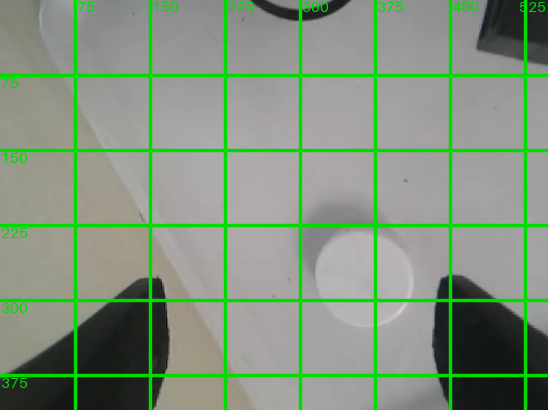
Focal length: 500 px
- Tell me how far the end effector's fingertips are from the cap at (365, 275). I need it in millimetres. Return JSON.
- {"result_mm": 100}
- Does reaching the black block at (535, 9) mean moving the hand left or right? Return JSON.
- {"result": "right"}
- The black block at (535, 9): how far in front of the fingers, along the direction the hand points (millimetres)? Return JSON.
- {"result_mm": 13}
